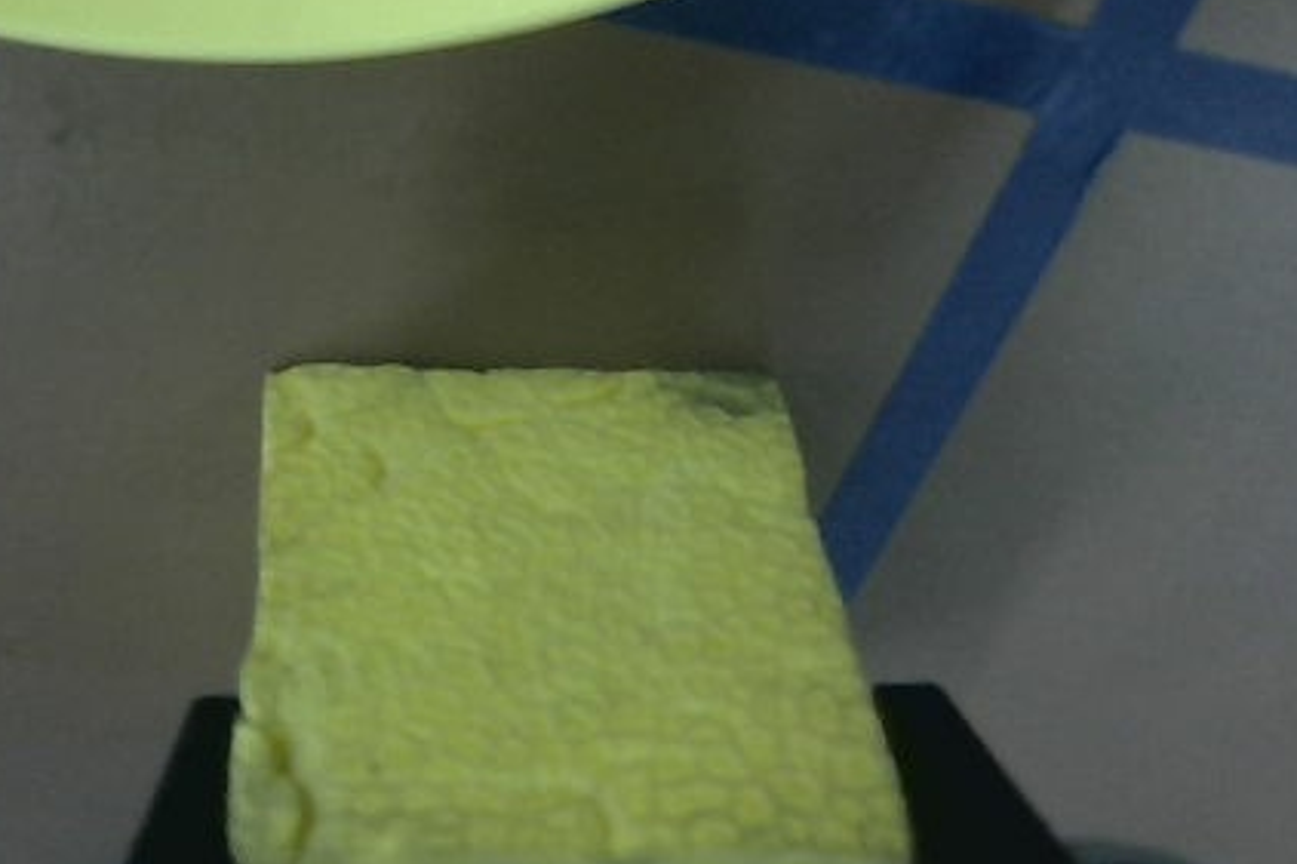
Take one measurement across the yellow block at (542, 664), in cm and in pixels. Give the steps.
True span ≈ 5.7 cm
Edge pixels: (244, 664), (859, 664)
Span in the image = 859 - 244 = 615 px
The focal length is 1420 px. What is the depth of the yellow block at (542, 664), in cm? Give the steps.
Depth = focal length * true span / span in the image = 1420 * 5.7 / 615 = 13.2 cm
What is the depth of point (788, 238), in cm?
15.6
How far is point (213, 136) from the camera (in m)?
0.15
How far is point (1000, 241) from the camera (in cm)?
15.7
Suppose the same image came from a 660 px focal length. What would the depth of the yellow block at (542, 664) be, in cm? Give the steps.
Depth = focal length * true span / span in the image = 660 * 5.7 / 615 = 6.1 cm
